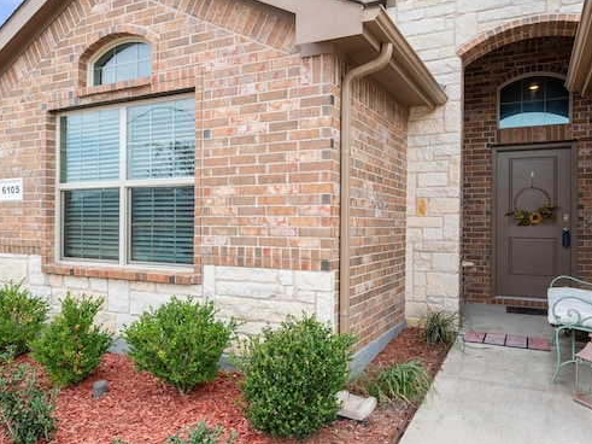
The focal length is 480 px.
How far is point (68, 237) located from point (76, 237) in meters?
0.14

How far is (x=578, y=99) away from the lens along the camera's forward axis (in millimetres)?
6511

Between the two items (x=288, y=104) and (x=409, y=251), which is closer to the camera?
(x=288, y=104)

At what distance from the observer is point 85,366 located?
147 inches

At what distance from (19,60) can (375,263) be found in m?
4.62

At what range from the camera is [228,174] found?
13.5ft

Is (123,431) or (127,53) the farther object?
(127,53)

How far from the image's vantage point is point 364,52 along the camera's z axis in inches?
152

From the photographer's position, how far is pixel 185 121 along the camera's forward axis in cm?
450

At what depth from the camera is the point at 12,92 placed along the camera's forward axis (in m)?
5.37

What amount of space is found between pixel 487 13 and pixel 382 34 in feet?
8.55

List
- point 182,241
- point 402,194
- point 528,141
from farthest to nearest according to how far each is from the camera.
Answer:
1. point 528,141
2. point 402,194
3. point 182,241

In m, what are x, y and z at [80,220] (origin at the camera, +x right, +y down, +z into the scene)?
(-2.40, -0.02, 5.17)

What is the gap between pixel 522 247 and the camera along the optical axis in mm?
6839

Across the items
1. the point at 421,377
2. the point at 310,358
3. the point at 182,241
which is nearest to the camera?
the point at 310,358

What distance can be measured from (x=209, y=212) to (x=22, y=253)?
261 cm

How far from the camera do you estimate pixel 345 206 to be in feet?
12.8

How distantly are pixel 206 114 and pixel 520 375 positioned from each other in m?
3.59

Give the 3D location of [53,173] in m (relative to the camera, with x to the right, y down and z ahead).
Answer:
(-2.70, -0.54, 5.16)

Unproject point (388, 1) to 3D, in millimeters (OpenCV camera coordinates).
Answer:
(1142, -2723, 5962)

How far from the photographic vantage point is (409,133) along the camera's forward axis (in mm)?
5696

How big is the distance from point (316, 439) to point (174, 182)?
105 inches

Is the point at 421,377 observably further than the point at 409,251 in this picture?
No
